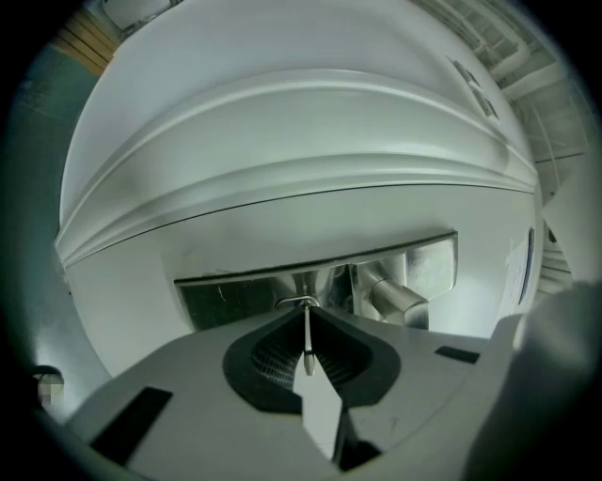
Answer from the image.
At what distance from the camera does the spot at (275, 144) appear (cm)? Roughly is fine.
10
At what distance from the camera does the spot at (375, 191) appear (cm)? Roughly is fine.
12
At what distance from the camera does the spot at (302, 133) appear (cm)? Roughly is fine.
10
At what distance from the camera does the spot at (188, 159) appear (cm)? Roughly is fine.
10
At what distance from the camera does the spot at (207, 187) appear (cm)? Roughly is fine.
11
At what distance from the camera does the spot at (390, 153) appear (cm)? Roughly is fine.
11
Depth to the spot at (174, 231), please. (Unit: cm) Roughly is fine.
11
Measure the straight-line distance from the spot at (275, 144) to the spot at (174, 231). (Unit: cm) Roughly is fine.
12
